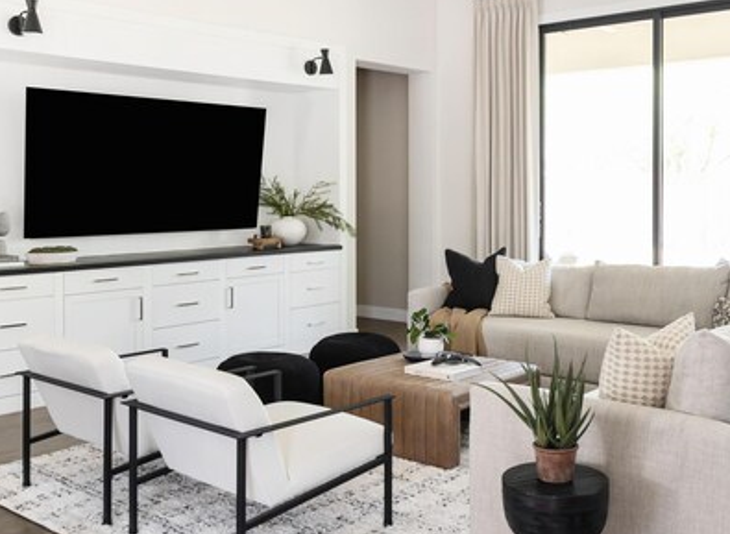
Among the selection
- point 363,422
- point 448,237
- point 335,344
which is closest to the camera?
point 363,422

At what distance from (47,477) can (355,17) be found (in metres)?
4.77

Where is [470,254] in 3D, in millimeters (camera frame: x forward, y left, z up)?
(8010, -968, 122)

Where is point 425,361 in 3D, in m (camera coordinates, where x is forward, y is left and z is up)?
(4.65, -0.32, -0.50)

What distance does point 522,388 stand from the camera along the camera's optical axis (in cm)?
329

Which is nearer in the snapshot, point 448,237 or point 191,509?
point 191,509

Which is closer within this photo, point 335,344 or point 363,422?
point 363,422

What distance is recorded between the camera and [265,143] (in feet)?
23.9

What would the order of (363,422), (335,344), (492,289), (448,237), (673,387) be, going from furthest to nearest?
(448,237) → (492,289) → (335,344) → (363,422) → (673,387)

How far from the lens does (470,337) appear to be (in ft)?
19.1

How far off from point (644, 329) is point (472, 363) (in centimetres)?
150

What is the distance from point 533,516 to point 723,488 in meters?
0.56

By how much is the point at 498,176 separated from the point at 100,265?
12.2 ft

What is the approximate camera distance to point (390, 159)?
8.85 meters

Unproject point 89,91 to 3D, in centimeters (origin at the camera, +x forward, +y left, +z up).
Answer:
(593, 191, 122)

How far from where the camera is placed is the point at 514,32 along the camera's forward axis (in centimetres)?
754

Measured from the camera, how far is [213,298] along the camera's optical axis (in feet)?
20.3

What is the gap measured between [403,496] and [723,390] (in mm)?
1505

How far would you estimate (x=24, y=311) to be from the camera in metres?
5.09

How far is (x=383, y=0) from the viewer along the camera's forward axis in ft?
24.7

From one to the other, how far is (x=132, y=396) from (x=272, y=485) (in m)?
0.78

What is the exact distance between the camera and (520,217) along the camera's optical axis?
7.59 metres

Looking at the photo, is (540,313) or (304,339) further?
(304,339)
